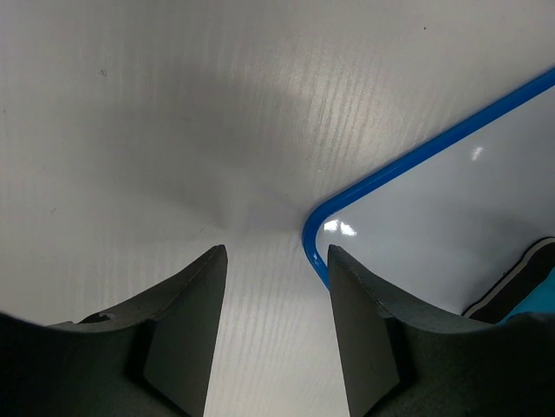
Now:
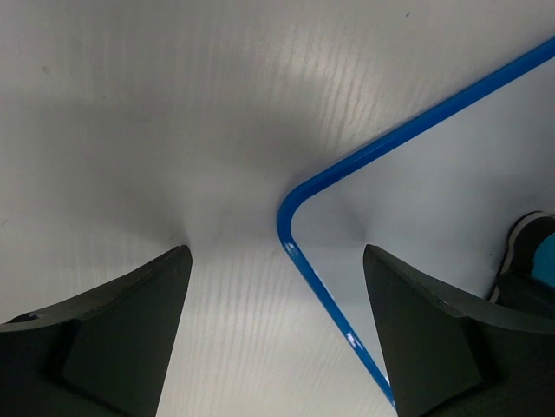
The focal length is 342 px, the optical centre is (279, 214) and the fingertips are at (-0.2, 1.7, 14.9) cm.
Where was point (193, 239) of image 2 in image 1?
[225, 238]
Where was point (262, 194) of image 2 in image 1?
[290, 208]
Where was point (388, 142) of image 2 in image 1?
[397, 168]
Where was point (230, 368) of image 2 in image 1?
[249, 361]
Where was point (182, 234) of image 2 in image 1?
[210, 230]
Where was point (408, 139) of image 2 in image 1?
[415, 165]
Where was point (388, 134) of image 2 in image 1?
[397, 160]
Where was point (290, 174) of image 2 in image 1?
[314, 191]
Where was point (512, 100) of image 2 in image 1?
[512, 129]
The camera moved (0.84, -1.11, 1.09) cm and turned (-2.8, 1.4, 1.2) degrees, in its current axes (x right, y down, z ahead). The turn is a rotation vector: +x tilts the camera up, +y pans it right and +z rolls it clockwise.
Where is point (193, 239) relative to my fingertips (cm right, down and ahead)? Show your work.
Match in image 1: (225, 238)
Lens distortion: small
With the camera's turn undone = (225, 238) rotated by (2.8, -1.4, -1.2) degrees = (217, 223)
Parallax in x = 217 - 193 = 24 px
Pixels from centre = 217 - 279 = -62 px
Depth = (focal length * move right - pixels from centre * move ahead) / parallax = (342 * 0.84 - (-62) * 1.09) / 24 = (287.28 - (-67.58)) / 24 = 354.86 / 24 = 14.8 cm
Right of the camera = (x - centre x) * depth / focal length = (193 - 279) * 14.8 / 342 = -3.7 cm
Down from the camera = (y - centre y) * depth / focal length = (239 - 214) * 14.8 / 342 = 1.1 cm
Offset = (right, down, depth) - fingertips = (-3.7, 1.1, 14.8) - (-0.2, 1.7, 14.9) = (-3.5, -0.6, -0.1) cm
Is that point where the fingertips would close? maybe
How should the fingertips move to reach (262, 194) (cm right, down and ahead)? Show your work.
Match in image 1: (290, 208)
Lens distortion: small
With the camera's turn undone = (290, 208) rotated by (2.8, -1.4, -1.2) degrees = (281, 191)
Parallax in x = 281 - 262 = 19 px
Pixels from centre = 281 - 279 = 2 px
Depth = (focal length * move right - pixels from centre * move ahead) / parallax = (342 * 0.84 - 2 * 1.09) / 19 = (287.28 - 2.18) / 19 = 285.1 / 19 = 15.0 cm
Right of the camera = (x - centre x) * depth / focal length = (262 - 279) * 15.0 / 342 = -0.7 cm
Down from the camera = (y - centre y) * depth / focal length = (194 - 214) * 15.0 / 342 = -0.9 cm
Offset = (right, down, depth) - fingertips = (-0.7, -0.9, 15.0) - (-0.2, 1.7, 14.9) = (-0.5, -2.6, 0.1) cm
Is that point where the fingertips would close? no
